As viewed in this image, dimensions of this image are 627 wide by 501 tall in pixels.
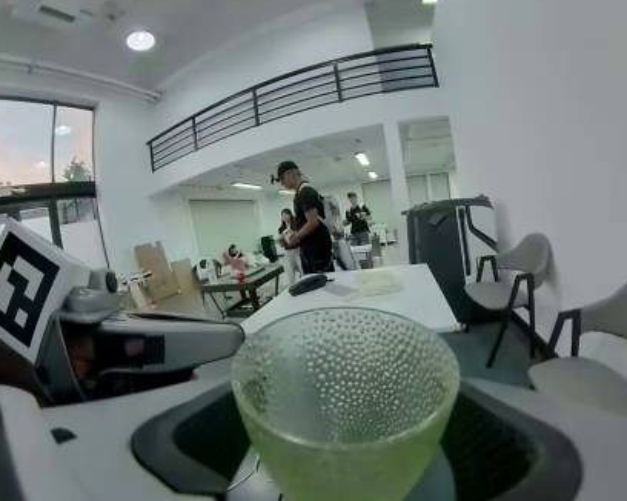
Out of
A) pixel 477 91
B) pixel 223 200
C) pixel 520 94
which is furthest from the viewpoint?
pixel 223 200

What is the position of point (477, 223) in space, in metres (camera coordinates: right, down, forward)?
(1.273, -0.232, 1.559)

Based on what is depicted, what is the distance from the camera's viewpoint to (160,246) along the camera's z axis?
17.027ft

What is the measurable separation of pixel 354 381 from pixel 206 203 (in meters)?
7.585

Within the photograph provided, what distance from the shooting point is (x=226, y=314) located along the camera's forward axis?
2.180m

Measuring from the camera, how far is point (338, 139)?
4148 millimetres

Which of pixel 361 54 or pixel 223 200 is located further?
pixel 223 200

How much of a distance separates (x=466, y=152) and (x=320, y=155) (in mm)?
3269

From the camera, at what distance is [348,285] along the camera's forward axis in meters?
1.024

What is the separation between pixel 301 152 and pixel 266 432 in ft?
16.541

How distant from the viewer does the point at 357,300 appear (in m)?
0.819

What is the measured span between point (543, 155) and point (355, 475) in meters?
1.747

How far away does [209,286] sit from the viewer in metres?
2.012

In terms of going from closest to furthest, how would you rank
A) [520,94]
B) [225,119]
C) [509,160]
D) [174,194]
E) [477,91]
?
[520,94] → [509,160] → [477,91] → [225,119] → [174,194]

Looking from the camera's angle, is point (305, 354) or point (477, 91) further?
point (477, 91)

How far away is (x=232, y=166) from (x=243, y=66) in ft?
6.621

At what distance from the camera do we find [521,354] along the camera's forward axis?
112.6cm

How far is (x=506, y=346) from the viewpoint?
1.262 metres

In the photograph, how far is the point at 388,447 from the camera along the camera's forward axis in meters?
0.056

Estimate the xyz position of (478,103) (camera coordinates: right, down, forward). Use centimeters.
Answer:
(153.0, -145.9, 171.5)

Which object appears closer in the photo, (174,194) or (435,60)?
(435,60)

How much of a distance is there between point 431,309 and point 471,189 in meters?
2.429

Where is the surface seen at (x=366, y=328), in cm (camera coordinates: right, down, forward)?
(2.5, 3.7, 10.3)
